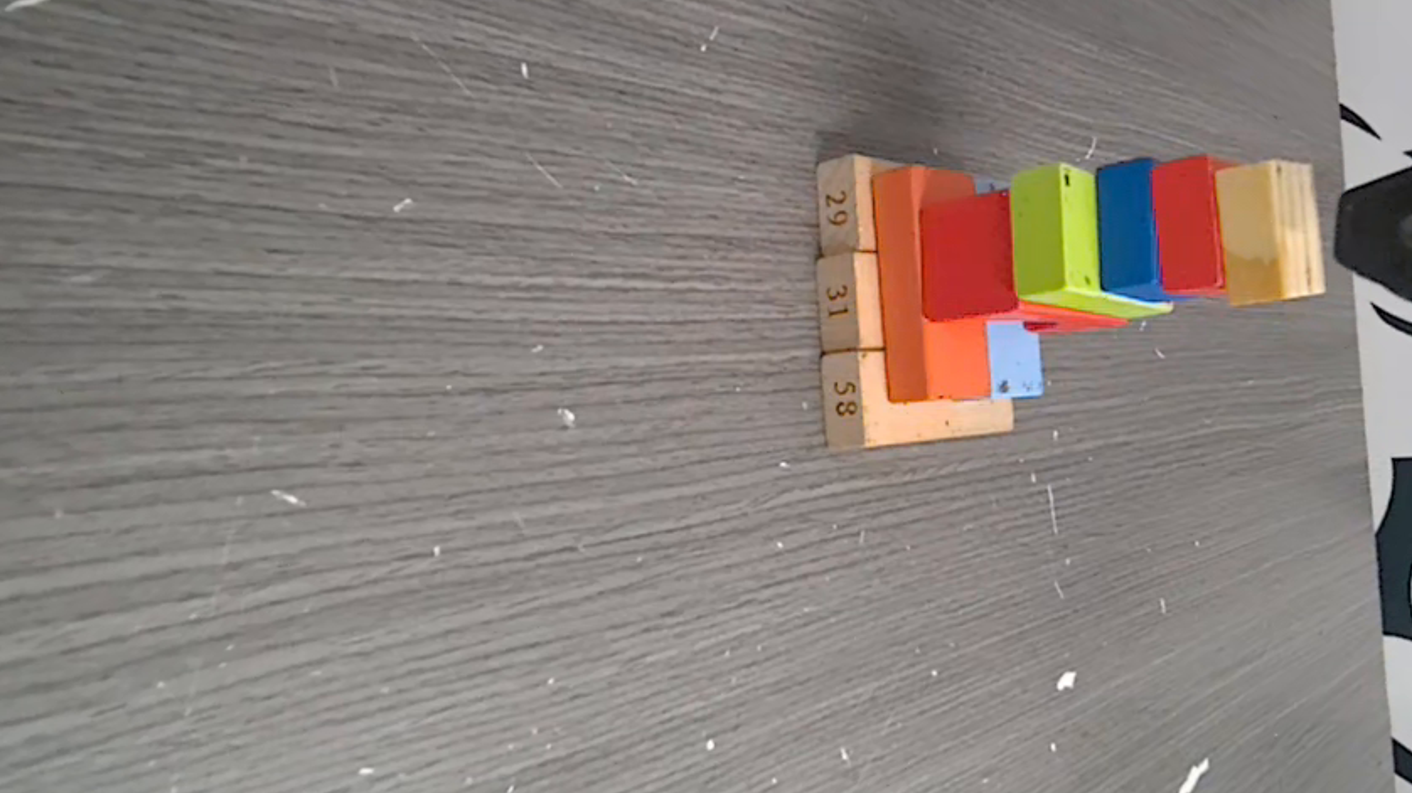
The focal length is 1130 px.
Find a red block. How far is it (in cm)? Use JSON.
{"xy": [1190, 175], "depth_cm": 27.2}
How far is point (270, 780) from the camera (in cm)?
19.4
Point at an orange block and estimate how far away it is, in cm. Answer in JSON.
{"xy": [930, 351], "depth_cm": 30.1}
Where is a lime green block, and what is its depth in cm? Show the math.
Pixel: (1055, 191)
Opposite edges: (1020, 174), (1102, 315)
Size in pixels = √((1102 - 1020)² + (315 - 174)²) = 163 px
Physical size ≈ 3.8 cm
Distance = focal length × physical size / size in pixels = 1130 × 3.8 / 163 = 26.3 cm
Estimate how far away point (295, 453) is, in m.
0.201
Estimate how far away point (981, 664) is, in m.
0.360
